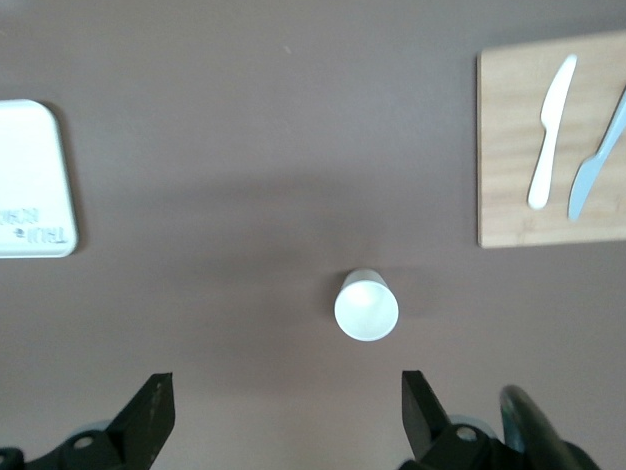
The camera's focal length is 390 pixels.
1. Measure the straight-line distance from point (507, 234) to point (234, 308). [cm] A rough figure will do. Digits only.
39
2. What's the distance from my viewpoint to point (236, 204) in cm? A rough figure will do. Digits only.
53
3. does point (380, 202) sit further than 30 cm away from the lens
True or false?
true
